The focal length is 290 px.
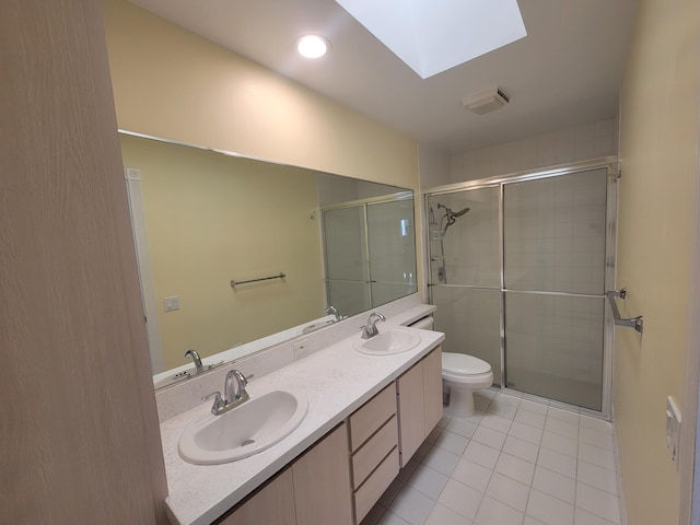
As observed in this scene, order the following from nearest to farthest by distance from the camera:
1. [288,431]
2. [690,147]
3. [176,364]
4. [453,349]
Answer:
1. [690,147]
2. [288,431]
3. [176,364]
4. [453,349]

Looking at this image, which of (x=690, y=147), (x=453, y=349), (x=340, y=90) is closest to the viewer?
(x=690, y=147)

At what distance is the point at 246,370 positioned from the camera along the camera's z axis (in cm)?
142

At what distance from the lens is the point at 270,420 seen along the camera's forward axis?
128 centimetres

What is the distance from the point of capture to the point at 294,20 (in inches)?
48.6

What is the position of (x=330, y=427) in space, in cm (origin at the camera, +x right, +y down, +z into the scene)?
(-7, 63, 109)

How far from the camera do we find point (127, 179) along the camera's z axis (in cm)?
113

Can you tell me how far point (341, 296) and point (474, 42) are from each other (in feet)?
5.58

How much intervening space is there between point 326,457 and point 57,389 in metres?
0.87

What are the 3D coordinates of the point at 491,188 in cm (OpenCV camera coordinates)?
(136, -71, 275)

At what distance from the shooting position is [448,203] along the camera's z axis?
305cm

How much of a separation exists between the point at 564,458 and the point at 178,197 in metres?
2.72

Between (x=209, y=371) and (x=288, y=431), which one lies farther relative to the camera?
(x=209, y=371)

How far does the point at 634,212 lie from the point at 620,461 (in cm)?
142

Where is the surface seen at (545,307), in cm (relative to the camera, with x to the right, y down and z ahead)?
(186, 43, 272)

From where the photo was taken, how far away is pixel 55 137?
582 mm

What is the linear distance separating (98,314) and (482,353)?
10.6 ft

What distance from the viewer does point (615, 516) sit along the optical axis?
4.75 feet

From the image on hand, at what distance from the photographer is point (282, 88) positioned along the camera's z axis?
1618 millimetres

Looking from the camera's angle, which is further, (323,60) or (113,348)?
(323,60)

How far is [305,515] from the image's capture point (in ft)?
3.32

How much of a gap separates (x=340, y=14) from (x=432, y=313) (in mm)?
2438

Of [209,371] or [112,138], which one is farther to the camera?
[209,371]
